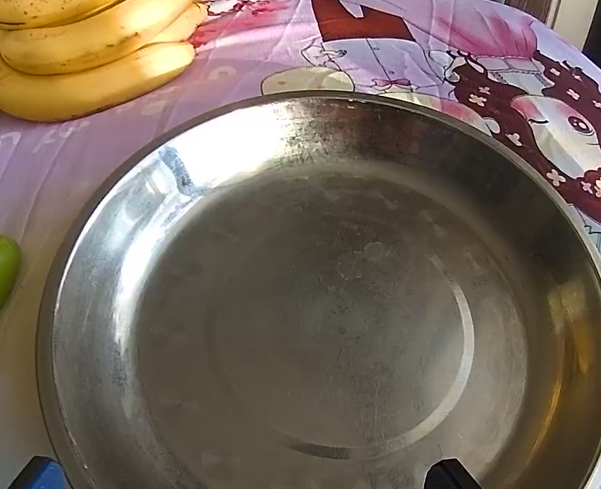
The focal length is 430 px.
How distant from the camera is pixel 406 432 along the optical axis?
150 millimetres

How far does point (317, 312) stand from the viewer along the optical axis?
7.12 inches

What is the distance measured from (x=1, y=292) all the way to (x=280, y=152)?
0.159 m

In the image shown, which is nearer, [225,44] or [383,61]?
[383,61]

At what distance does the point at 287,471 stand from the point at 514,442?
9.1 centimetres

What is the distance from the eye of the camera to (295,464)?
0.141 m

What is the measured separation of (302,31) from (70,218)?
9.62 inches

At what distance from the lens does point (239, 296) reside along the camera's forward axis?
18.5 cm

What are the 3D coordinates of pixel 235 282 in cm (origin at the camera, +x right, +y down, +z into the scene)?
(-2.8, 1.7, 18.9)

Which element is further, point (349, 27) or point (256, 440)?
point (349, 27)

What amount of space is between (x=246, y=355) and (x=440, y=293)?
90 millimetres

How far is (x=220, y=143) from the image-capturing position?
214 millimetres

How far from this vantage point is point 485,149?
7.98 inches

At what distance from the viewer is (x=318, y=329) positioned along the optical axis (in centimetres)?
17.6

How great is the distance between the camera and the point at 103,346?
0.156 meters

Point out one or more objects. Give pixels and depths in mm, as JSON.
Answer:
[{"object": "empty steel basin", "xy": [85, 457], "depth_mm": 114}]

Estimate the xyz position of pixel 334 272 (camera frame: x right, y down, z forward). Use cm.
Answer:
(1.5, 1.2, 19.3)

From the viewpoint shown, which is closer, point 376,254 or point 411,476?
point 411,476
